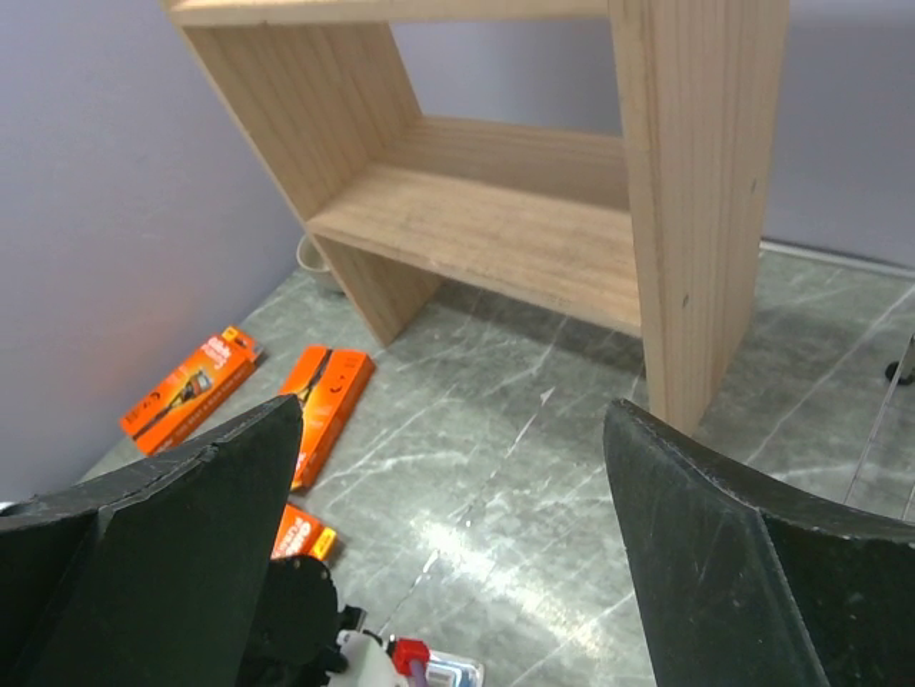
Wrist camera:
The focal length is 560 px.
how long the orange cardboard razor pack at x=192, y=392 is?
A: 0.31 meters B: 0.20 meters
B: 0.20 meters
